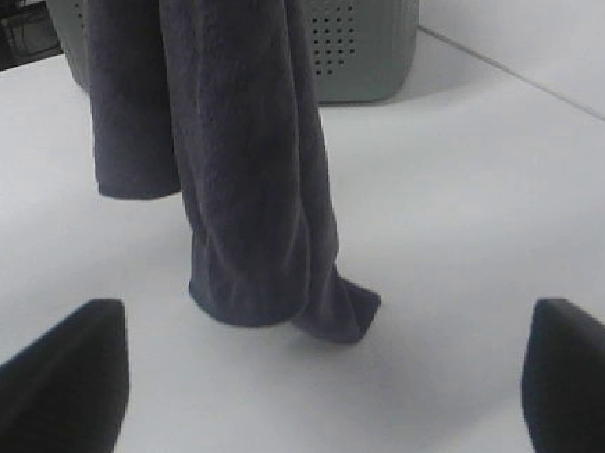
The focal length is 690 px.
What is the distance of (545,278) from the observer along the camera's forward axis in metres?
0.35

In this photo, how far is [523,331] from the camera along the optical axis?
336 mm

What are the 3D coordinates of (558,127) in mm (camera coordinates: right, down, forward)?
(162, -63, 433)

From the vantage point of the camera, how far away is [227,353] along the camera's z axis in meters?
0.35

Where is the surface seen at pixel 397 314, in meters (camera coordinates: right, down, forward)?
(0.047, 0.044, 0.350)

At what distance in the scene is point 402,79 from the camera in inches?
18.65

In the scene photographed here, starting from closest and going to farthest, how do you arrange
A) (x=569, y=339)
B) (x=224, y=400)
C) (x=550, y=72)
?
1. (x=569, y=339)
2. (x=224, y=400)
3. (x=550, y=72)

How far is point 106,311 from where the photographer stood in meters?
0.11

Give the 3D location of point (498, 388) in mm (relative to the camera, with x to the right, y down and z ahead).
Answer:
(88, 72, 318)

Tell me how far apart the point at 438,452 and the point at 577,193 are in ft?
0.58

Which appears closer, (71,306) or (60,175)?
(71,306)

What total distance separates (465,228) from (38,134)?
0.977 ft

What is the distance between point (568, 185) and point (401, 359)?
15.1 cm

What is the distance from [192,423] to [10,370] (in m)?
0.24

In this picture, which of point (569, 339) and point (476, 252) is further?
point (476, 252)

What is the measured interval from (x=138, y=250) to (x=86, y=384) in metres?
0.30

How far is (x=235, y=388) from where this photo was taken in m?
0.33

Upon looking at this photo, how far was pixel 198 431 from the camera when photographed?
0.32 m

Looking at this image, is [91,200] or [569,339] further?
[91,200]

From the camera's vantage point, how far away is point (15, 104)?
20.11 inches

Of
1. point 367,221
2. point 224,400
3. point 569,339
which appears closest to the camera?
point 569,339

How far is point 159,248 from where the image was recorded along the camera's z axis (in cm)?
39.9
